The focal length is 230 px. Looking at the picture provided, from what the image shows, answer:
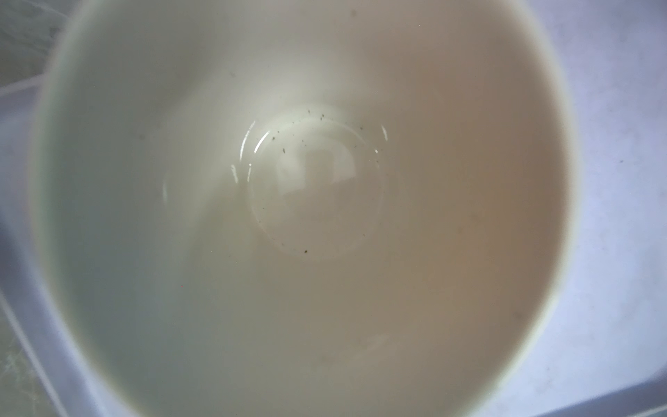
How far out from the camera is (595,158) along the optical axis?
0.440ft

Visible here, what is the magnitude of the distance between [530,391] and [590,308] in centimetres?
6.4

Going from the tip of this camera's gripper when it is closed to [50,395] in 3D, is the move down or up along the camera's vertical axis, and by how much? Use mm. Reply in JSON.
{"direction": "down", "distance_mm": 58}

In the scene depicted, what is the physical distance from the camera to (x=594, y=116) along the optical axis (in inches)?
5.13

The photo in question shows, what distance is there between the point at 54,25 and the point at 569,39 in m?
0.244

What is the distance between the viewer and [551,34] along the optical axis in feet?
0.401

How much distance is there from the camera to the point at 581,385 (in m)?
0.157

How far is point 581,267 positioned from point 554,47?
12.1cm

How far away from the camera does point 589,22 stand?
0.401 ft

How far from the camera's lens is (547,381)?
0.155 m

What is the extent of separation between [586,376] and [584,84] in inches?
6.85

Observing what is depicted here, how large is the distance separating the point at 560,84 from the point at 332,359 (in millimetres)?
172

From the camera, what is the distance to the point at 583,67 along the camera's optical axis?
126 mm

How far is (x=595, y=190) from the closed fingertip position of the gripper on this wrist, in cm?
17.5

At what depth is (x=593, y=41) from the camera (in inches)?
4.88

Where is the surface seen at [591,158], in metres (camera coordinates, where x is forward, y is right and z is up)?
(0.134, 0.153, 0.024)

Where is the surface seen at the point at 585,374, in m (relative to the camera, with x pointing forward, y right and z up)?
(0.156, 0.174, -0.106)

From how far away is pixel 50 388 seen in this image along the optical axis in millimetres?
141

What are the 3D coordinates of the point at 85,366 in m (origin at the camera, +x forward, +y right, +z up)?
(0.137, -0.140, -0.089)

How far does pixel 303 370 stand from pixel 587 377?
0.651ft
